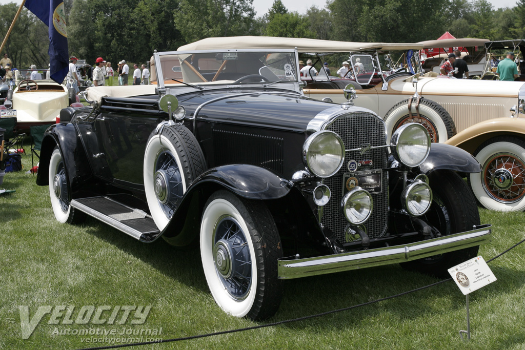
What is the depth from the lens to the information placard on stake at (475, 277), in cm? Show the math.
Edges: (455, 282), (488, 266)
Physical span parallel to the image plane ≈ 20.7 cm
Span in the image = √((488 - 455)² + (282 - 266)²) = 37 px
Focal length ≈ 470 px
Distance = focal length · physical span / span in the image = 470 · 20.7 / 37 = 262.9 cm
